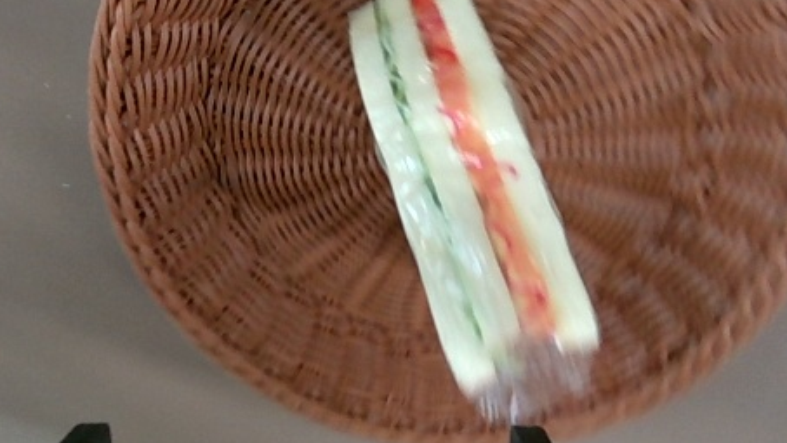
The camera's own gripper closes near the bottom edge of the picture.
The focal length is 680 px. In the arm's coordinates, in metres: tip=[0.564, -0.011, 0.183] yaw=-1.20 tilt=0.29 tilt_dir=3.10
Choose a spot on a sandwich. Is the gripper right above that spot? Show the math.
Sandwich: at (475, 212)
Spot straight below the gripper: (381, 179)
Error right in the picture ~ 0.039 m
Error up in the picture ~ 0.022 m, ignoring height (the point only appears below the landing spot because of the viewpoint)
Picture right, in the arm's axes = (cos(yaw), sin(yaw)) = (cos(-1.20), sin(-1.20)) = (0.362, -0.932)
Picture up, in the arm's axes = (-sin(yaw), cos(yaw)) = (0.932, 0.362)
Move = error right * picture right + error up * picture up = 0.039 * (0.362, -0.932) + 0.022 * (0.932, 0.362) = (0.035, -0.028) m
Target = tip + move = (0.564, -0.011) + (0.035, -0.028) = (0.599, -0.039) m
Length of the move = sqrt(0.035**2 + (-0.028)**2) = 0.045 m
Lined up (within 0.02 m)? 0.045 >= 0.02, so no
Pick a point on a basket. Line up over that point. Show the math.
Basket: at (242, 230)
Spot straight below the gripper: (381, 179)
Error right in the picture ~ -0.070 m
Error up in the picture ~ -0.031 m
Picture right, in the arm's axes = (cos(yaw), sin(yaw)) = (cos(-1.20), sin(-1.20)) = (0.362, -0.932)
Picture up, in the arm's axes = (-sin(yaw), cos(yaw)) = (0.932, 0.362)
Move = error right * picture right + error up * picture up = -0.070 * (0.362, -0.932) + (-0.031) * (0.932, 0.362) = (-0.054, 0.054) m
Target = tip + move = (0.564, -0.011) + (-0.054, 0.054) = (0.510, 0.043) m
Length of the move = sqrt((-0.054)**2 + 0.054**2) = 0.076 m
Lined up to begin with (within 0.02 m)? 0.076 >= 0.02, so no
